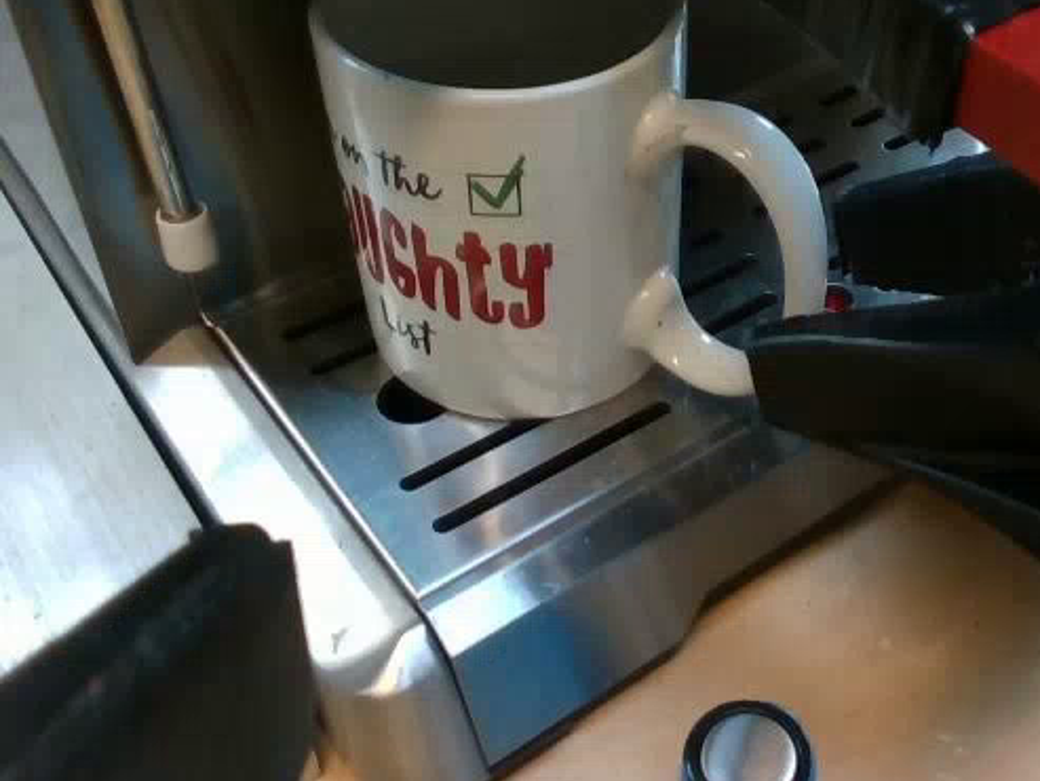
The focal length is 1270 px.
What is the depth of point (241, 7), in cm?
29.2
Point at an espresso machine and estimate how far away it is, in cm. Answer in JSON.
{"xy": [243, 148], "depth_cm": 31.4}
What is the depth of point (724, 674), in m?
0.329
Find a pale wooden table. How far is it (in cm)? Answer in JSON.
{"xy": [950, 634], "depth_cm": 34.0}
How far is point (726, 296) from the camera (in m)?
0.352
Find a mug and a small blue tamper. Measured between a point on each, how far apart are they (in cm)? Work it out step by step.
Mug: at (496, 169), depth: about 26.2 cm
Small blue tamper: at (745, 758), depth: about 23.7 cm
Difference across the image: about 12.3 cm
Depth difference = 26.2 - 23.7 = 2.5 cm
Straight-line distance = sqrt(difference across the image^2 + depth difference^2) = sqrt(12.3^2 + 2.5^2) = 12.6 cm
